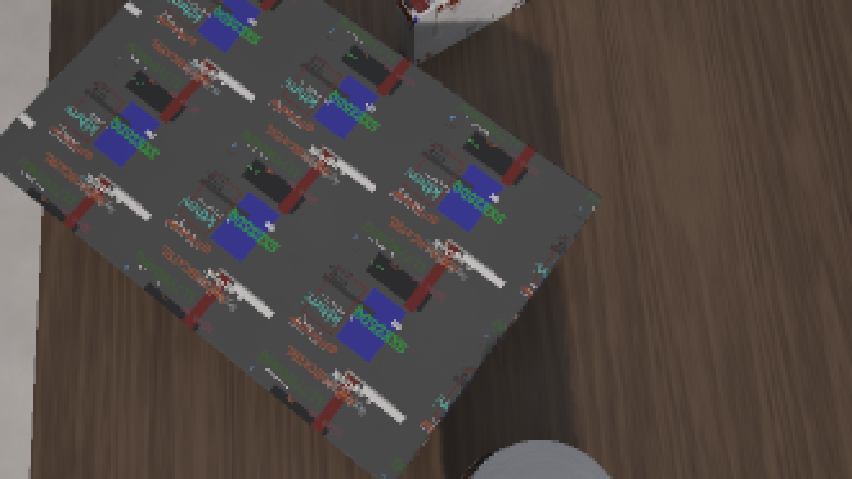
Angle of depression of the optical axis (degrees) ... 77
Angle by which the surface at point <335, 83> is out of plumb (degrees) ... 90
